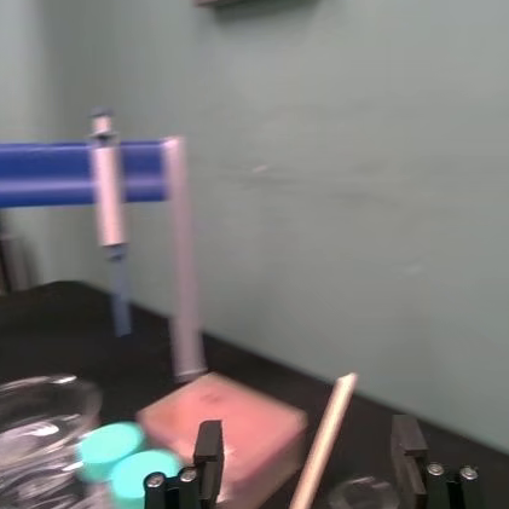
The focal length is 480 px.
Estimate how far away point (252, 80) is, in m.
0.861
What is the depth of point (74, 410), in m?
0.331
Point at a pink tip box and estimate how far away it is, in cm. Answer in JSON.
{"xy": [264, 429], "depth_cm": 38.7}
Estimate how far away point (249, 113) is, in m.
0.883
